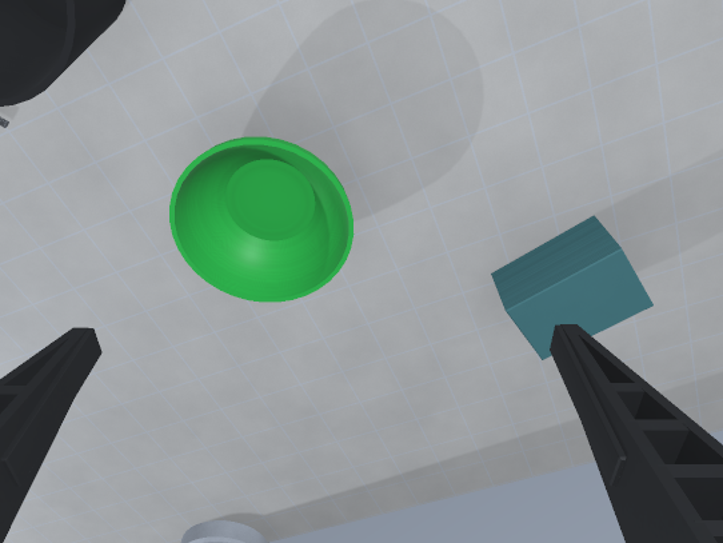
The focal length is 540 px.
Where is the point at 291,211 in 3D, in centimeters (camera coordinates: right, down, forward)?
(-4.6, -4.0, 35.4)

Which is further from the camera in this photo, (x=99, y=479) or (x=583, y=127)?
(x=99, y=479)

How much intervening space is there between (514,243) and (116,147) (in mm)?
268

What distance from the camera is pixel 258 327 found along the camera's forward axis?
41.2cm

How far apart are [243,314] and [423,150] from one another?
0.180m

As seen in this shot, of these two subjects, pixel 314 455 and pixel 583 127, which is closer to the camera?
pixel 583 127

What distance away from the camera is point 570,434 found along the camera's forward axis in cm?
47.8

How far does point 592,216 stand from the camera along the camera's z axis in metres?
0.361

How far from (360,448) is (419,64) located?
1.086 feet

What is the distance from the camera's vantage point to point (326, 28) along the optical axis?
0.977 feet

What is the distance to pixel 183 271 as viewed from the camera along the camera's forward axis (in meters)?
0.384

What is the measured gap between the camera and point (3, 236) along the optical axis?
36.7cm

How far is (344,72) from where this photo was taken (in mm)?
311

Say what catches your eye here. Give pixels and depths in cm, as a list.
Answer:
- block (570, 286): 33.8 cm
- bowl (262, 219): 35.7 cm
- cup (15, 12): 27.7 cm

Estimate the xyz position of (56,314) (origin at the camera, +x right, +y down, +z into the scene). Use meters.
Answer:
(-0.229, 0.032, 0.403)

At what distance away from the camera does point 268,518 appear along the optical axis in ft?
1.776

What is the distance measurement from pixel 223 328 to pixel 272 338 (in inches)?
1.50
